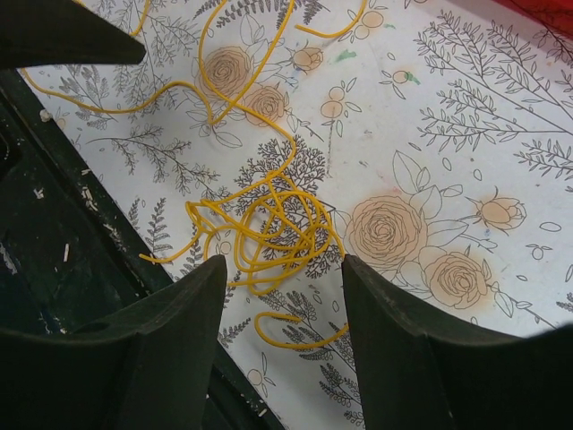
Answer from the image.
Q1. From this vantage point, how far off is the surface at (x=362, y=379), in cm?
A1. 10.9 cm, roughly.

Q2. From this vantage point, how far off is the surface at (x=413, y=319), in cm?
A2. 8.0 cm, roughly.

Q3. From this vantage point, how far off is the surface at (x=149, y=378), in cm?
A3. 6.6 cm, roughly.

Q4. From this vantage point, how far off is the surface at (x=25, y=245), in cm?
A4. 25.6 cm, roughly.

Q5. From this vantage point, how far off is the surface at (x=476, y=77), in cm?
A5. 18.5 cm, roughly.

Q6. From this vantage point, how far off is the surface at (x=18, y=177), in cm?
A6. 27.5 cm, roughly.

